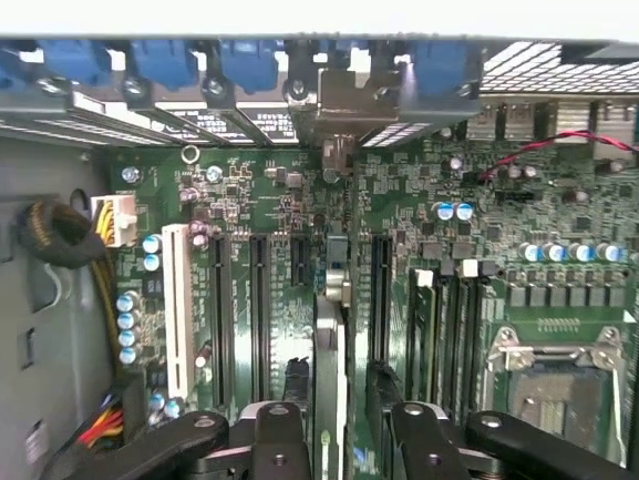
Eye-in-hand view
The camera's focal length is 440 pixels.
Of pixel (414, 467) and pixel (402, 297), the one nearer the lens is pixel (414, 467).
In this image, the depth of pixel (286, 53) is roughly 0.10 meters.
The estimated depth of pixel (24, 112) from the camera is 0.11 meters.
In this image, the depth of pixel (9, 288) is roughly 0.16 meters.
The estimated depth of pixel (491, 166) from the camera is 0.22 meters.
Pixel (402, 297) lies at a distance from pixel (286, 53) of about 0.15 meters.
Along the camera's viewing axis, pixel (30, 57) is 0.10 meters out.
